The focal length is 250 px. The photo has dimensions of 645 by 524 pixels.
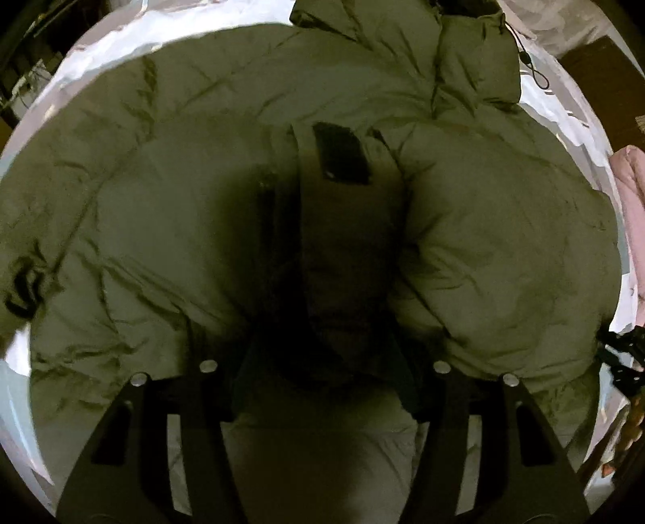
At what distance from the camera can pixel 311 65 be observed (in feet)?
0.420

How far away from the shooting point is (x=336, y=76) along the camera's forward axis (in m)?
0.130

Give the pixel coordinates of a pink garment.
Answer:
[629,190]

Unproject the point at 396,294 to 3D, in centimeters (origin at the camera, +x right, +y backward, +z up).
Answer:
(3.3, -10.7, -1.7)

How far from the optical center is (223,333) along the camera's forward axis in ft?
0.351

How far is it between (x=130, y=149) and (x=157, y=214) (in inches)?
2.04

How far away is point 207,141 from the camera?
0.113 meters

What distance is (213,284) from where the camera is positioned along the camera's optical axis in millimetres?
108

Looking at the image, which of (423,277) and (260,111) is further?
(260,111)

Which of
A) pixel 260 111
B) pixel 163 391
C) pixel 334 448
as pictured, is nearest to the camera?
pixel 163 391

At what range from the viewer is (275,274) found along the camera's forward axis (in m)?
0.110

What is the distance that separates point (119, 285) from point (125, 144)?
85 mm

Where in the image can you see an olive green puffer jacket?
(504,258)

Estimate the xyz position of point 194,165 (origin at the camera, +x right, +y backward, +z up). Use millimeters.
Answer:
(-67, -111, 48)

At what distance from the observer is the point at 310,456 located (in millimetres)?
93

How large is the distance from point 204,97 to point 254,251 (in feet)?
0.338

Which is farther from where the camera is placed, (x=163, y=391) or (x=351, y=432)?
(x=351, y=432)

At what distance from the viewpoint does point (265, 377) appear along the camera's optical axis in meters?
0.104

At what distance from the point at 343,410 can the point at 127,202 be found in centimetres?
15.6
